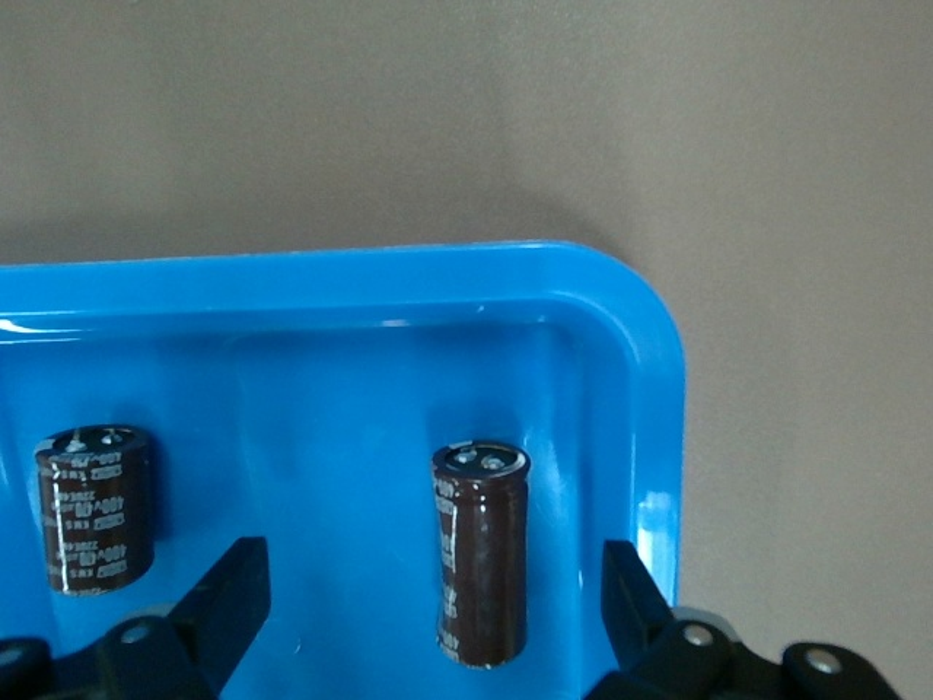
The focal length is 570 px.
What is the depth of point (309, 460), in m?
0.187
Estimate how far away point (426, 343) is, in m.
0.176
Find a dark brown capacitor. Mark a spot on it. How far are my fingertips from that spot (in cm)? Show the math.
Where the fingertips would meet: at (435, 570), depth ≈ 16.4 cm
Dark brown capacitor: at (481, 489), depth ≈ 15.4 cm
Ahead = object depth - fingertip depth = 15.4 - 16.4 = -1.0 cm
Right of the fingertips ≈ 1.3 cm
Down from the fingertips ≈ -2.6 cm
Total distance = √(ahead² + right² + down²) = √((-1.0)² + 1.3² + (-2.6)²) = 3.1 cm
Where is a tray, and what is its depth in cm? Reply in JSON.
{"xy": [299, 382], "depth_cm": 18.1}
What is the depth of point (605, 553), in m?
0.146
